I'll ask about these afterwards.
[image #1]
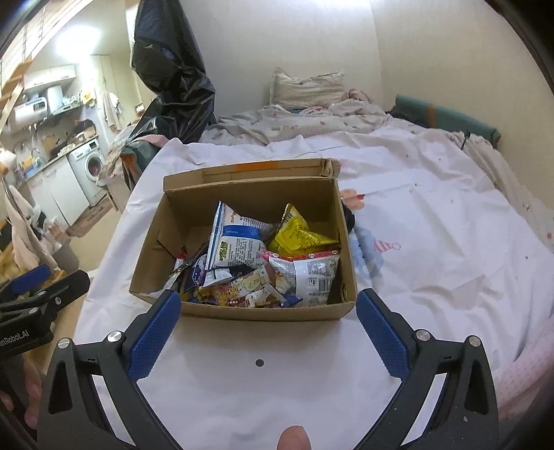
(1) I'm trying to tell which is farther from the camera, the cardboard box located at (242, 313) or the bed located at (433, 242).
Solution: the bed
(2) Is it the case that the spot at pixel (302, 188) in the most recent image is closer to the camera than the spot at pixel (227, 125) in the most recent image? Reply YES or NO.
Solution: YES
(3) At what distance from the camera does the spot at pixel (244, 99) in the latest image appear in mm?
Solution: 1445 mm
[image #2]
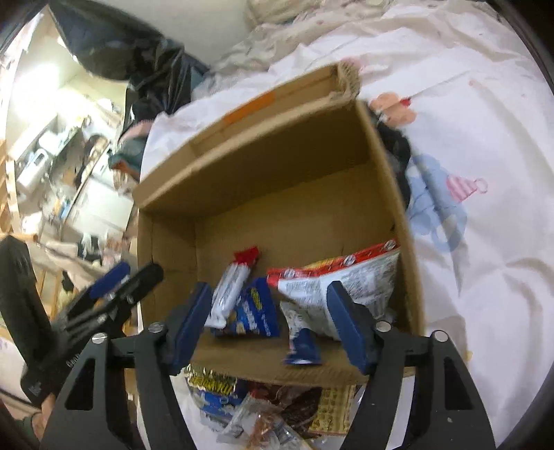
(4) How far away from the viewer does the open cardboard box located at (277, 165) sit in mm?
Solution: 200 mm
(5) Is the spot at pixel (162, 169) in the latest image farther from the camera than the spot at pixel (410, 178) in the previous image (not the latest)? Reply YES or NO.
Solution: NO
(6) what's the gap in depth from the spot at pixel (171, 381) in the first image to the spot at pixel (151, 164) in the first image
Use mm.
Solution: 363 mm
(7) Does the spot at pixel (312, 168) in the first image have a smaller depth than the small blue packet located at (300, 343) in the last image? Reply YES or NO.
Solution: NO
